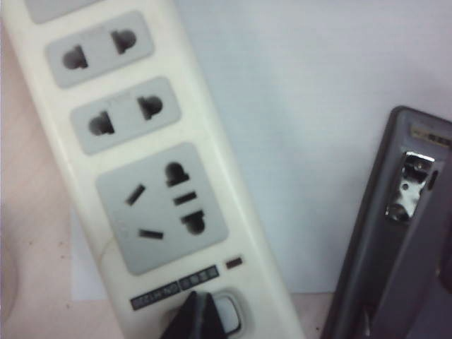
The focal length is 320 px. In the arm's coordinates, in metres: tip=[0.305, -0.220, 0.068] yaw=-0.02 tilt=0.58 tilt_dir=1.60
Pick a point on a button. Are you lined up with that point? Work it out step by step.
Button: at (228, 313)
Going straight down, the gripper lands at: (203, 290)
Gap right in the image ≈ 0.008 m
Gap up in the image ≈ -0.007 m
Image right, in the arm's axes = (cos(yaw), sin(yaw)) = (cos(-0.02), sin(-0.02)) = (1.000, -0.020)
Image up, in the arm's axes = (-sin(yaw), cos(yaw)) = (0.020, 1.000)
Move = gap right * image right + gap up * image up = 0.008 * (1.000, -0.020) + (-0.007) * (0.020, 1.000) = (0.008, -0.007) m
Goal = tip + move = (0.305, -0.220) + (0.008, -0.007) = (0.313, -0.227) m
Length of the move = sqrt(0.008^2 + (-0.007)^2) = 0.011 m
Lined up (within 0.02 m)? 0.011 < 0.02, so yes
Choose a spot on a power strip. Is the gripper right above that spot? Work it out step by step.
Power strip: at (118, 88)
Going straight down, the gripper lands at: (203, 290)
Gap right in the image ≈ -0.028 m
Gap up in the image ≈ 0.064 m
Image right, in the arm's axes = (cos(yaw), sin(yaw)) = (cos(-0.02), sin(-0.02)) = (1.000, -0.020)
Image up, in the arm's axes = (-sin(yaw), cos(yaw)) = (0.020, 1.000)
Move = gap right * image right + gap up * image up = -0.028 * (1.000, -0.020) + 0.064 * (0.020, 1.000) = (-0.027, 0.065) m
Goal = tip + move = (0.305, -0.220) + (-0.027, 0.065) = (0.278, -0.155) m
Length of the move = sqrt((-0.027)^2 + 0.065^2) = 0.070 m
Lined up (within 0.02 m)? 0.070 >= 0.02, so no
